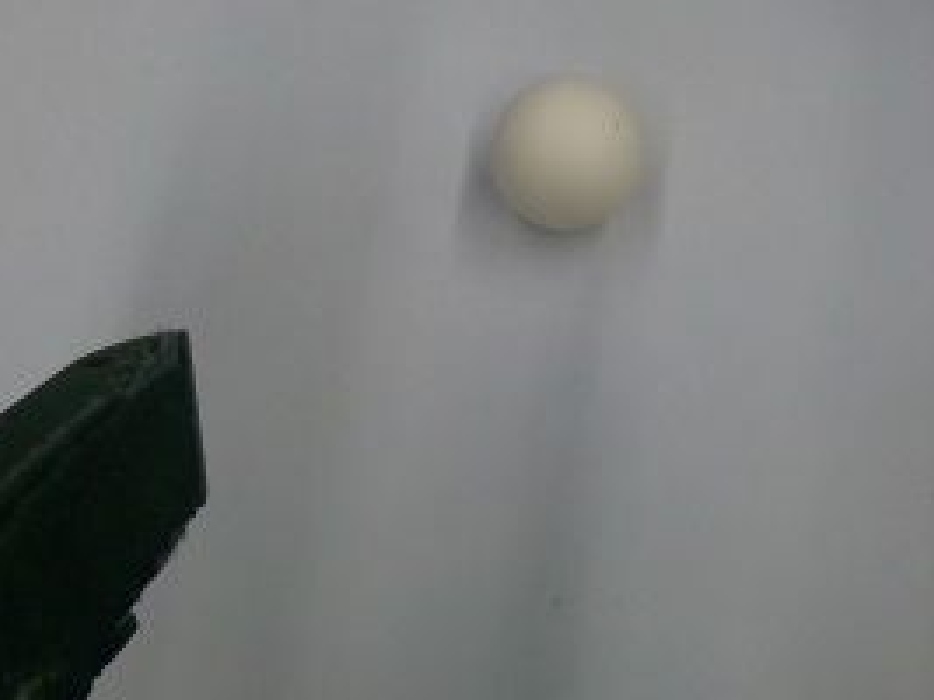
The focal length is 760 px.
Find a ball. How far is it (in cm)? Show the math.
Location: (568, 152)
Edges: (532, 225), (603, 84)
Size in the image = √((603 - 532)² + (225 - 84)²) = 158 px
Real size ≈ 4.0 cm
Depth = focal length × real size / size in the image = 760 × 4.0 / 158 = 19.2 cm
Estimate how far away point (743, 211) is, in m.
0.22
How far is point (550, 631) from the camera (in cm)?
19.6
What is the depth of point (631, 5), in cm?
24.0
